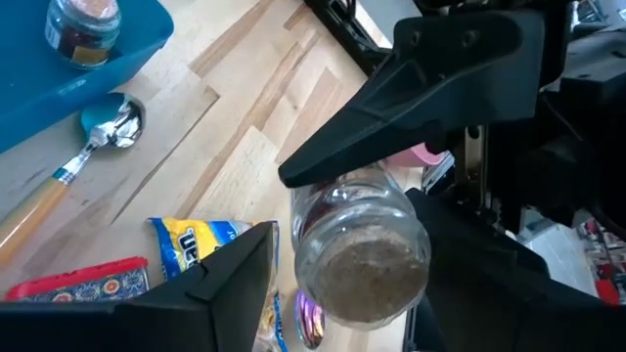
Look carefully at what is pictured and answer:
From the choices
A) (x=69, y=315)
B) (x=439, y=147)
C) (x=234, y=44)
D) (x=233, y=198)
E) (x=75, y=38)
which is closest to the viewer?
(x=69, y=315)

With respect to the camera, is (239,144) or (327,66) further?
(327,66)

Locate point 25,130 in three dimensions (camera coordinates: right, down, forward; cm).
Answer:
(-18.1, -3.1, 19.6)

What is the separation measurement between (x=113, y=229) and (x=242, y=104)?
0.19 metres

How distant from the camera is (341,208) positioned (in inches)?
3.41

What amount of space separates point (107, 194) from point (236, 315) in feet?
0.71

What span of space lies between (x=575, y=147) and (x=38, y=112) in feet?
0.86

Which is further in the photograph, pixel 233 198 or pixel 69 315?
pixel 233 198

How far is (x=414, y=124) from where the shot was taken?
97 millimetres

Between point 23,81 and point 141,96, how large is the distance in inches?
3.03

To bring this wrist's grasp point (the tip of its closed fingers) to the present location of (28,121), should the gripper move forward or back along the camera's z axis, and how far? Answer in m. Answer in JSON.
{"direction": "forward", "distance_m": 0.076}

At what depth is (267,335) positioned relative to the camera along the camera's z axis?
0.859 feet

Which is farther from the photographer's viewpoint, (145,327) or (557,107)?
(557,107)

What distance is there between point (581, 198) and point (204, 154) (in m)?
0.28

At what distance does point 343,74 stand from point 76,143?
1.304 ft

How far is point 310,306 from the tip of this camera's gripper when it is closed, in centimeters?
21.7

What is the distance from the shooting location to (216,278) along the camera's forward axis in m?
0.07

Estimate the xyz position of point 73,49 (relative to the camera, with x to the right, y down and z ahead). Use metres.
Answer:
(-0.179, -0.096, 0.231)

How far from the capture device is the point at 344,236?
8.0 centimetres

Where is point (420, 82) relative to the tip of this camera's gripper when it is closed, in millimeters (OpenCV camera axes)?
(29, -55, 8)

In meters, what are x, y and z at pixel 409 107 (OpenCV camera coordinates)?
(0.028, -0.022, 0.095)

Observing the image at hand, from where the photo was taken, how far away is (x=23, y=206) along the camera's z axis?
198mm

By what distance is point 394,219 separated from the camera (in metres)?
0.08

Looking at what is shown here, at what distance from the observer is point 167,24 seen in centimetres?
24.4

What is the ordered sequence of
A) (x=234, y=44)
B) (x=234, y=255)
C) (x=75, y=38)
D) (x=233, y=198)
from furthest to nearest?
(x=234, y=44) → (x=233, y=198) → (x=75, y=38) → (x=234, y=255)

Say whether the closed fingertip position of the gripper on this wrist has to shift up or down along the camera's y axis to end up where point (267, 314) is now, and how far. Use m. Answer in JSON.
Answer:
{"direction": "down", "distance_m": 0.097}

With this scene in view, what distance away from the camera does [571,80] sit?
0.10 m
